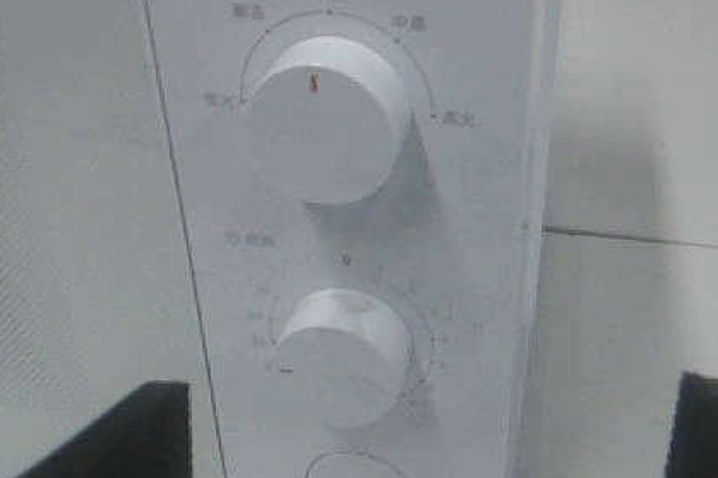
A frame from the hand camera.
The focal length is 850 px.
By how much, and which way, is the microwave at pixel (215,89) off to the side of the gripper? Report lengths in centimeters. Roughly is fine. Tell me briefly. Best guess: 5 cm left.
By how much, and which way, is the round button at pixel (329,107) off to the side of the gripper? Report lengths in centimeters. Roughly is fine. Tell me briefly. Best guess: 2 cm left.
My camera shows the microwave at pixel (215,89); should I move up or down in this frame to point straight at it? Tell me briefly. That's a move up.
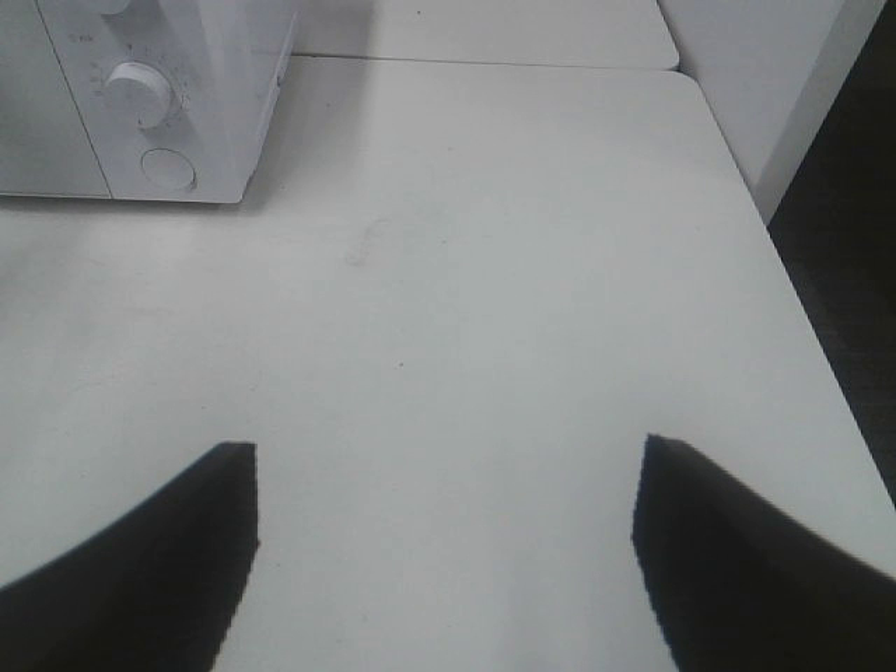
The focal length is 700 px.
By how much, and which way, is the microwave at pixel (135,98) off to the side of the gripper? Report lengths in centimeters. Roughly is fine. Tell me briefly. Best guess: 18 cm left.
By how much, and which way, is the round button at pixel (170,168) off to the side of the gripper? Report lengths in centimeters. Roughly is fine. Tell me briefly. Best guess: 18 cm left.
My camera shows the microwave at pixel (135,98); should I move up or down in this frame to point straight at it? Tell me briefly. That's a move up.
